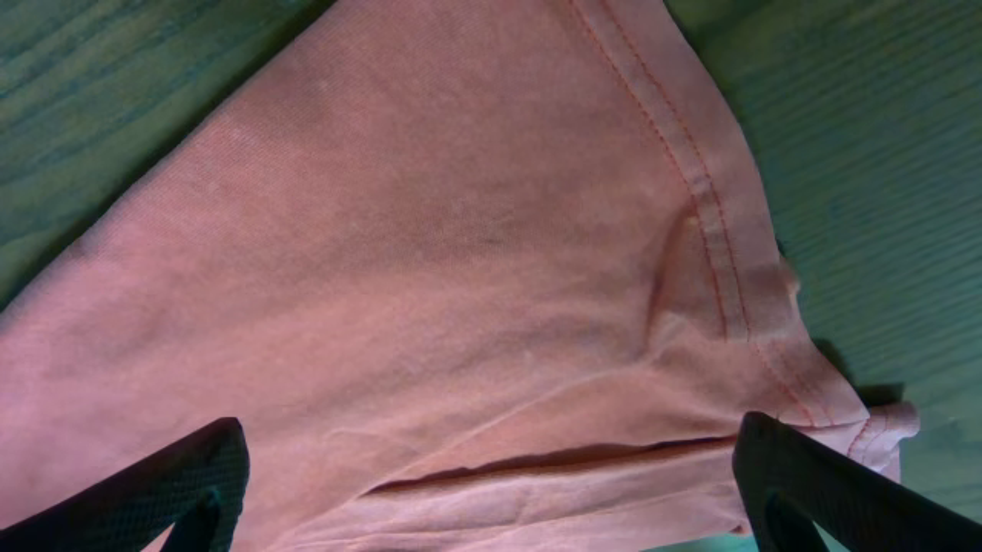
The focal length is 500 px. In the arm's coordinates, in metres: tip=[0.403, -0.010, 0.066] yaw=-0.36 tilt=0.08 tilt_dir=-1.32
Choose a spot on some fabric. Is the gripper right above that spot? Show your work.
Fabric: at (438, 269)
Where the gripper would land: (476, 268)
Error right in the image ~ -0.013 m
Error up in the image ~ 0.000 m
Image right, in the arm's axes = (cos(yaw), sin(yaw)) = (cos(-0.36), sin(-0.36)) = (0.936, -0.352)
Image up, in the arm's axes = (-sin(yaw), cos(yaw)) = (0.352, 0.936)
Move = error right * image right + error up * image up = -0.013 * (0.936, -0.352) + 0.000 * (0.352, 0.936) = (-0.012, 0.005) m
Target = tip + move = (0.403, -0.010) + (-0.012, 0.005) = (0.391, -0.005) m
Distance to move = sqrt((-0.012)**2 + 0.005**2) = 0.013 m
Lined up (within 0.02 m)? 0.013 < 0.02, so yes
